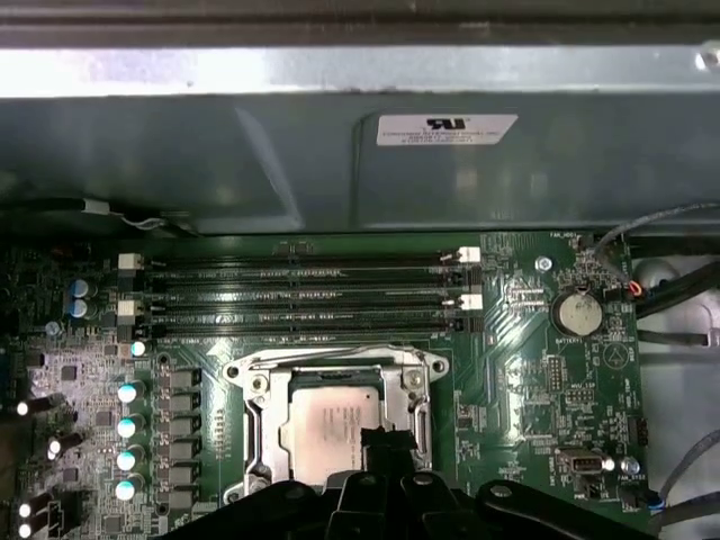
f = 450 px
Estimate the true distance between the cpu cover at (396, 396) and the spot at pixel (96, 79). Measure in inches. approximately 7 inches
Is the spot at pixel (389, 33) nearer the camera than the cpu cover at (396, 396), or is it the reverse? the spot at pixel (389, 33)
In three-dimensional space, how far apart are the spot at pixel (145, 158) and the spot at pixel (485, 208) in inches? approximately 5 inches
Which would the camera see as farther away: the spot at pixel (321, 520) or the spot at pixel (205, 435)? the spot at pixel (205, 435)
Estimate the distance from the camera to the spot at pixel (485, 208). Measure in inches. approximately 7 inches
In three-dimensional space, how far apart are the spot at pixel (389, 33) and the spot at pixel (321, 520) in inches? approximately 4 inches
